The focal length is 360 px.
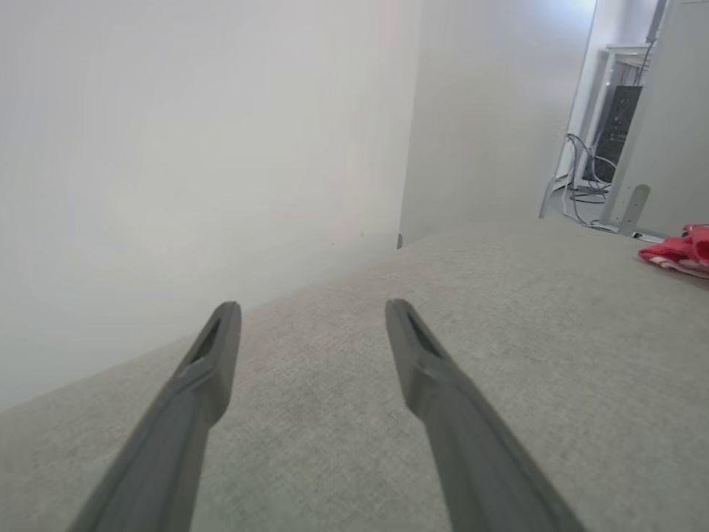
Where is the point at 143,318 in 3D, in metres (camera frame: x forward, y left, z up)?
(0.367, 0.223, -0.055)

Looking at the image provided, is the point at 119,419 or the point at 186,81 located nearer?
the point at 119,419

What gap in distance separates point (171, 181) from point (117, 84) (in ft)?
0.312

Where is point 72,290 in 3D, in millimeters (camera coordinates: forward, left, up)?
(310, 259, -23)

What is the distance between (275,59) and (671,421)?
0.422m

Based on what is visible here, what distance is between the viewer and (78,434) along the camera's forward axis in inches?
7.05

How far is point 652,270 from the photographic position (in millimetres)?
364

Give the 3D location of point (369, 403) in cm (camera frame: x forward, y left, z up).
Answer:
(19.9, -0.8, -7.3)

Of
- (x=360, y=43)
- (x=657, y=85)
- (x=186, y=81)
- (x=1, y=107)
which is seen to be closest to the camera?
(x=1, y=107)

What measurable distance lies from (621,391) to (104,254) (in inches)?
15.82

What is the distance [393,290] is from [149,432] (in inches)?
10.41

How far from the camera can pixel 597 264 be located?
1.214 ft

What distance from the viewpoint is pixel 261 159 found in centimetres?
40.7

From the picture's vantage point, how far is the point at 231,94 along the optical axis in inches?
13.86

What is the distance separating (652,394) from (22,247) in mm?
448

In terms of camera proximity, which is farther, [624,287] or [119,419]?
[624,287]

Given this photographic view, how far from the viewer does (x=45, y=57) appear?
0.233 metres

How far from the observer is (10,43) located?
0.705 ft

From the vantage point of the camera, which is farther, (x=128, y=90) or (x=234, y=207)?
(x=234, y=207)

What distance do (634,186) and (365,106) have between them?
3.689 feet

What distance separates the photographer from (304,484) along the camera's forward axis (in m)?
0.158

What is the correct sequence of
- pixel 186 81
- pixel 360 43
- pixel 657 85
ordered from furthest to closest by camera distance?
pixel 657 85 > pixel 360 43 > pixel 186 81

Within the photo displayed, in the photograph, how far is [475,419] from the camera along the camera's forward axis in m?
0.071
